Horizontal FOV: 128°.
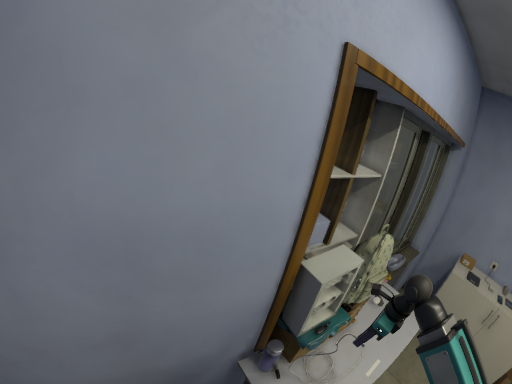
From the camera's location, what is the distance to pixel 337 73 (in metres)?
0.437

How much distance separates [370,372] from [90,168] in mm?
1288

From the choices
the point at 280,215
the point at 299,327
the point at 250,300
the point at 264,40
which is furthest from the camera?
the point at 299,327

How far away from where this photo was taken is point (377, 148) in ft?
3.121

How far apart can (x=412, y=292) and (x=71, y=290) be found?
2.386 ft

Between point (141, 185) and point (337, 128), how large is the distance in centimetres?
42.1

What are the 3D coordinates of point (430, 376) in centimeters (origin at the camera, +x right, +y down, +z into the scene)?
(37.9, 40.0, 27.8)

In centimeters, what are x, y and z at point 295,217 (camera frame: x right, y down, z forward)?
(9.9, 6.4, 56.8)

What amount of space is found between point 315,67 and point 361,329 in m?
1.264

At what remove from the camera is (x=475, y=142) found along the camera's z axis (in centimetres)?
157.2

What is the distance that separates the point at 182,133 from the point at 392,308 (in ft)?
1.922

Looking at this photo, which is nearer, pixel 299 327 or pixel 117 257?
pixel 117 257

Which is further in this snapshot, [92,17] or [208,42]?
[208,42]

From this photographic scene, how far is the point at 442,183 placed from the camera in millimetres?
1652

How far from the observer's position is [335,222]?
0.896 metres

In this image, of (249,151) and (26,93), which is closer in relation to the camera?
(26,93)

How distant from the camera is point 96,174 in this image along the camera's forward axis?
29.4cm

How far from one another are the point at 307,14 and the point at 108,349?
37.21 inches

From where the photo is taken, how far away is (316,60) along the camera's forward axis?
1.306 ft

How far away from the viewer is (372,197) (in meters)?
0.994

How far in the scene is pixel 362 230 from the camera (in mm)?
1048

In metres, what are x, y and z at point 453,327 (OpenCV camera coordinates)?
(0.413, 0.283, 0.293)

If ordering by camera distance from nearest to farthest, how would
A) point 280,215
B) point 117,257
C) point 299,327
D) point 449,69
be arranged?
point 117,257 < point 280,215 < point 299,327 < point 449,69
